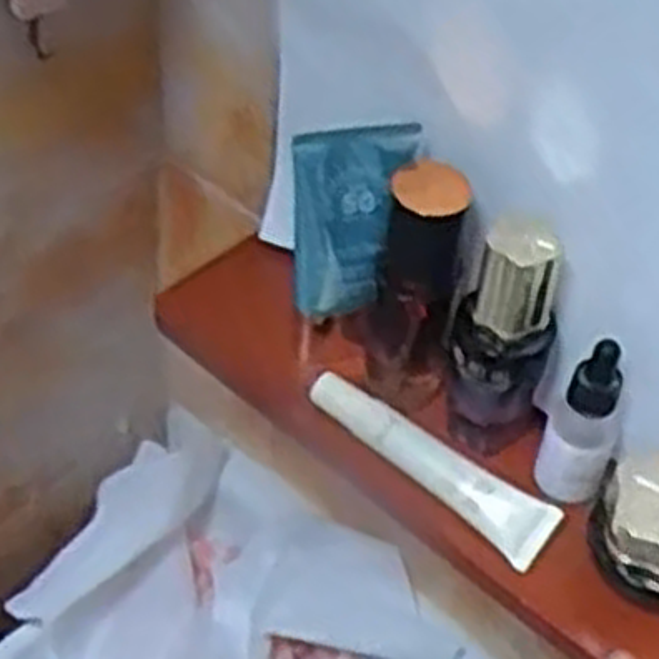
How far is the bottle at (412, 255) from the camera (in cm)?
55.2
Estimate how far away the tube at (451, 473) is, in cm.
55.2
